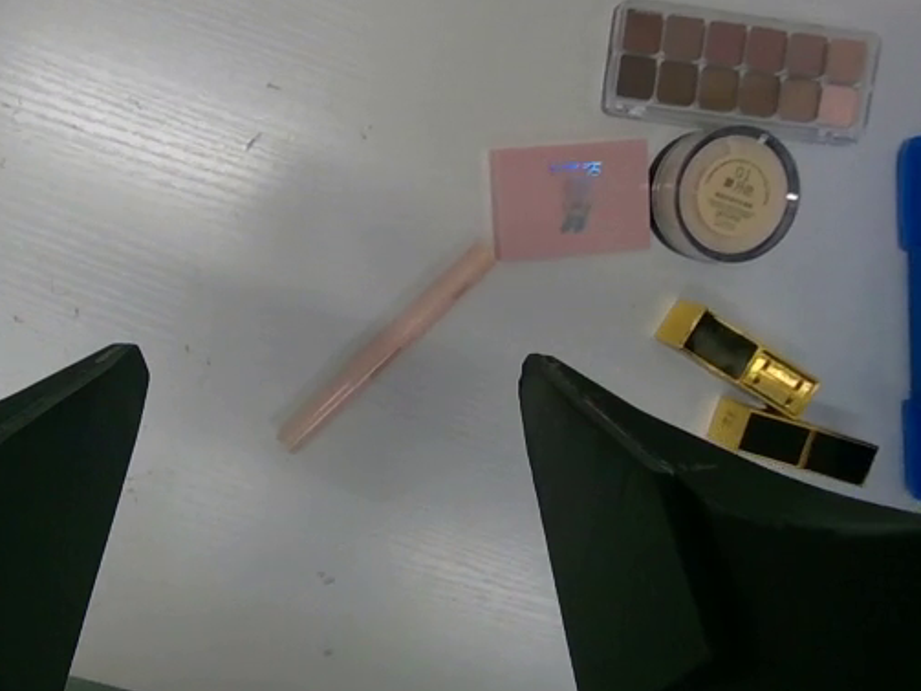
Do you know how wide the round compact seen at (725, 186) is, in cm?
6.7 centimetres
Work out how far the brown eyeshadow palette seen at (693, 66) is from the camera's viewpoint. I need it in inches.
13.1 inches
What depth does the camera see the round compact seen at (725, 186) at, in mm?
322 millimetres
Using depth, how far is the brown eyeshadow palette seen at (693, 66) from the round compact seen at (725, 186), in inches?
2.3 inches
